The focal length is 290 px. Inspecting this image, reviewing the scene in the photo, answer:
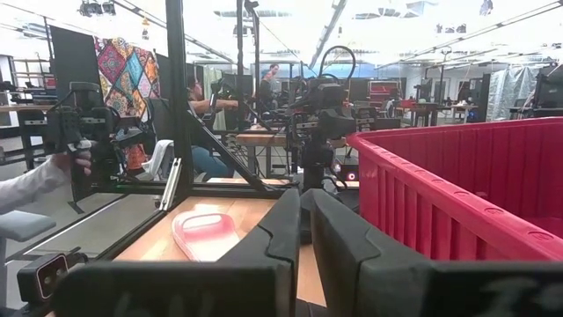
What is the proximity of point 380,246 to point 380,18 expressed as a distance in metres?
6.110

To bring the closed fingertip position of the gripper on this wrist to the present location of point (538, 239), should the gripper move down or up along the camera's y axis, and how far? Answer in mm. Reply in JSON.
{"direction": "down", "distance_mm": 22}

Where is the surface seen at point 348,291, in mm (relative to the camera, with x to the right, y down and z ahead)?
(16, 32, 67)

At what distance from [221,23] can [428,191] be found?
5663mm

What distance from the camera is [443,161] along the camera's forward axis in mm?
567

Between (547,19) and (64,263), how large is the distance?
6984mm

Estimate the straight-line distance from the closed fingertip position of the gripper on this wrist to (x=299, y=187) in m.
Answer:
0.723

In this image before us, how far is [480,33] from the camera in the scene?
5.257 meters

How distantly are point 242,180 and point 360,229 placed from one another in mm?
836

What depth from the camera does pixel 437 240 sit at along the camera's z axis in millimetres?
260

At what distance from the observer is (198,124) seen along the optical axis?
0.775 metres

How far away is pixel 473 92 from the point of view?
5.086 m

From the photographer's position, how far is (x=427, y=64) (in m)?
5.495

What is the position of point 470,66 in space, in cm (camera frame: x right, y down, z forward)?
(363.4, -176.2, 542.2)

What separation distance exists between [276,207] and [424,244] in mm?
262

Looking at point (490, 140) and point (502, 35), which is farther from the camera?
point (502, 35)

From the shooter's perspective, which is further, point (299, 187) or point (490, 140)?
point (299, 187)

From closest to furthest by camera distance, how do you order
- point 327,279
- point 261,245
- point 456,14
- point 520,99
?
point 261,245
point 327,279
point 520,99
point 456,14

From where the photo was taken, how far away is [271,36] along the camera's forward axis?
5.255 metres

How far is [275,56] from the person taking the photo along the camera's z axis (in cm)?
536.2

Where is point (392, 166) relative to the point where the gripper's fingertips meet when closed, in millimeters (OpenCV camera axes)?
(113, -9, 207)

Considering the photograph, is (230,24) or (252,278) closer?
(252,278)

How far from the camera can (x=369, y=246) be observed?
6.4 cm

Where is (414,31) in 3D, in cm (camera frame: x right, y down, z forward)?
(252.6, -239.8, 534.2)

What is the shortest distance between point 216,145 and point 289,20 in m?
5.073

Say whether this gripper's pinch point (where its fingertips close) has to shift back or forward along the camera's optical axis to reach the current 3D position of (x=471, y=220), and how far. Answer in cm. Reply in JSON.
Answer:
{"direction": "forward", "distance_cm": 7.6}

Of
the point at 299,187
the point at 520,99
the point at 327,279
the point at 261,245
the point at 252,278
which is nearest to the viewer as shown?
the point at 252,278
